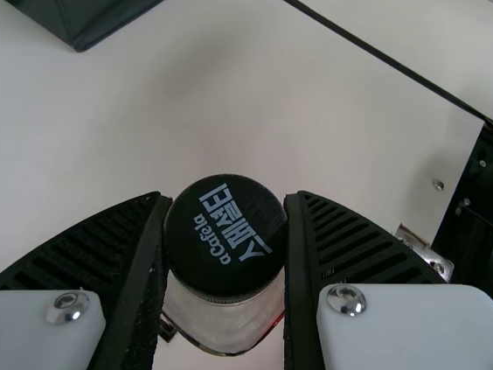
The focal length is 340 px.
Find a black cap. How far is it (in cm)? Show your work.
Location: (226, 226)
Endpoints: (225, 174), (225, 299)
Size in pixels = 299 - 174 = 125 px
Physical size ~ 4.0 cm
Depth = focal length * physical size / size in pixels = 340 * 4.0 / 125 = 10.9 cm
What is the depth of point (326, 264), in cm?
8.7
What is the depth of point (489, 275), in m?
0.36
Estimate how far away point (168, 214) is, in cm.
11.0
